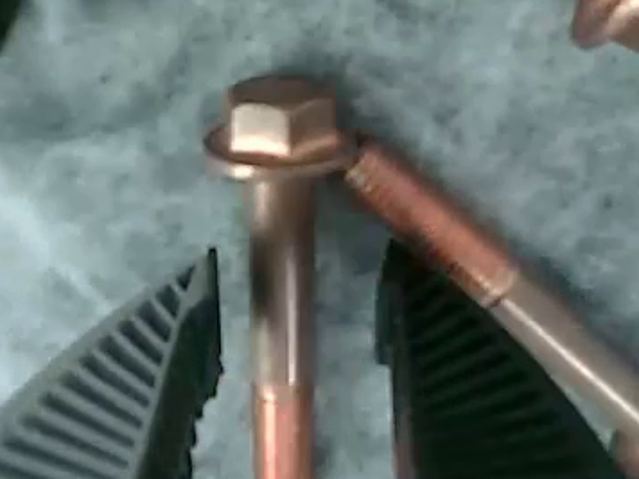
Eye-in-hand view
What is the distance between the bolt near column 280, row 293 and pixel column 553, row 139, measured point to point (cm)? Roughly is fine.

5 centimetres.

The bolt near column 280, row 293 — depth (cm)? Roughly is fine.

12 centimetres.

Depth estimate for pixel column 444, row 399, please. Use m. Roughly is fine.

0.10 metres.

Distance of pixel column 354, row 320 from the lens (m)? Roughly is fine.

0.13 metres.

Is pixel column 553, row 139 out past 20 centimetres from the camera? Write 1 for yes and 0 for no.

0

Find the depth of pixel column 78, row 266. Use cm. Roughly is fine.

13 centimetres.

